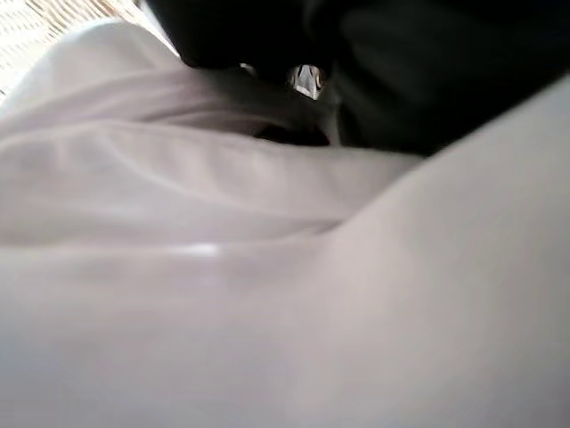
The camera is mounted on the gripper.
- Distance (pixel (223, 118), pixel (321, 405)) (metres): 0.093
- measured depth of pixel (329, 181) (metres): 0.085
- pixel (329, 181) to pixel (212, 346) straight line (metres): 0.056
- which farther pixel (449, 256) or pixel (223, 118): pixel (223, 118)
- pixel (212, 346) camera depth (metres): 0.068
